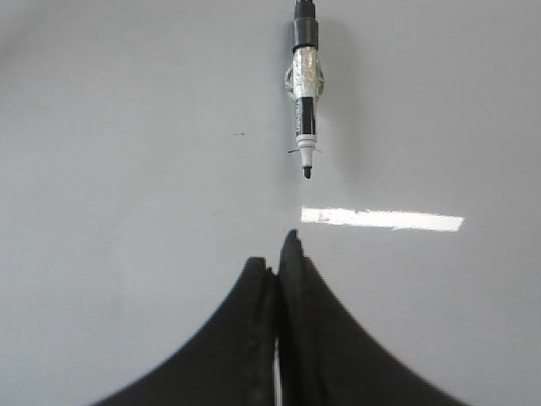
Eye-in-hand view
Could you check if pixel (489,88) is closer to the camera than 28 inches? (yes/no)
Answer:
Yes.
Could you check if pixel (340,109) is closer to the camera than 30 inches? (yes/no)
Answer:
Yes.
Could you check if pixel (259,106) is closer to the camera than 20 inches? (yes/no)
Answer:
Yes.
Could you check if pixel (252,317) is closer to the camera than 1.8 inches? (yes/no)
Answer:
No.
Could you check if pixel (167,304) is closer to the camera than 7 inches? (yes/no)
Answer:
No.
